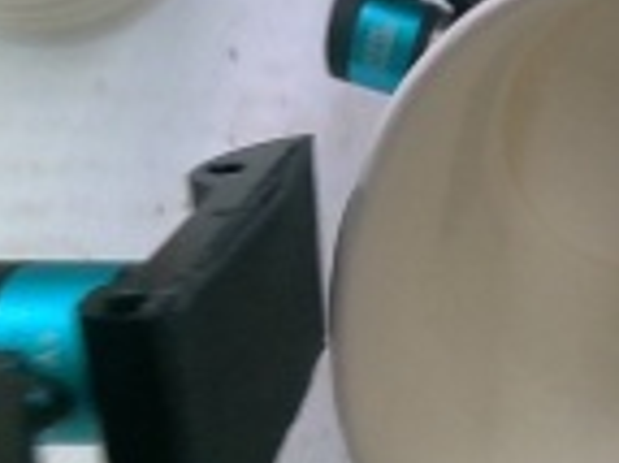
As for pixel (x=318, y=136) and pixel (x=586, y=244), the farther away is pixel (x=318, y=136).
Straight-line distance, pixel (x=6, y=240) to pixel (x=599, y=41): 7.2 in.
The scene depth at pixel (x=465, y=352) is 4.7 in.
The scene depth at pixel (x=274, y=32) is 10.5 in.
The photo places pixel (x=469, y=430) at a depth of 4.5 in.
